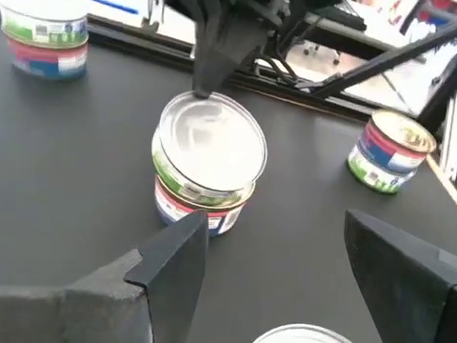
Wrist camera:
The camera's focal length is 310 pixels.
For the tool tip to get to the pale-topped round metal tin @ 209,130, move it 39 mm left, 7 mm up and 137 mm forward.
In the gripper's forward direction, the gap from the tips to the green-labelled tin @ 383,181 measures 267 mm.
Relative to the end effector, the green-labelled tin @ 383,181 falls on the right.
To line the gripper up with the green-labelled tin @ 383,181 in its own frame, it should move 160 mm right and 85 mm down.
